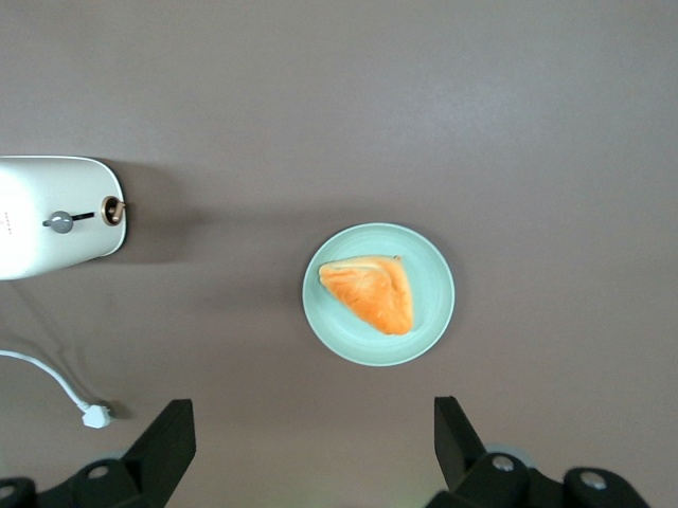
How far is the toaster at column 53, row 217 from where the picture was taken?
43.1 cm, roughly.
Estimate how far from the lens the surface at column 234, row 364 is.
It's roughly 61.1 cm from the lens.
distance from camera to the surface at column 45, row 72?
Maybe 54.0 cm.
